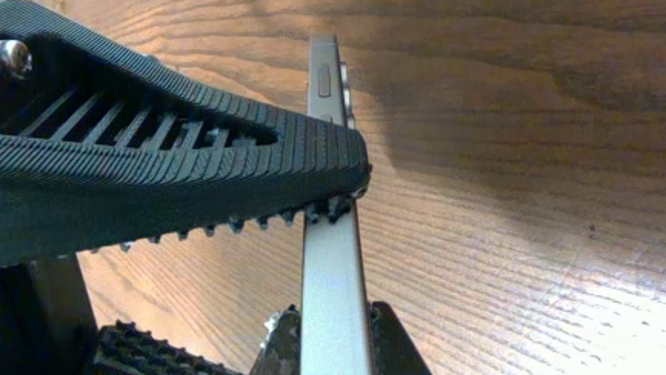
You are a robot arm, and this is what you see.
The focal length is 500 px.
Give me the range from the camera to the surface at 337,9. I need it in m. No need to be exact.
0.23
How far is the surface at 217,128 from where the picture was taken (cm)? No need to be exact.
9
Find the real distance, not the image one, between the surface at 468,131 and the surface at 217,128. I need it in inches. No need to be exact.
5
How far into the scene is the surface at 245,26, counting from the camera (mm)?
298
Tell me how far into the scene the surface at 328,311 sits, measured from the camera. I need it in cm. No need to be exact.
7
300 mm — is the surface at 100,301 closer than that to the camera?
No.
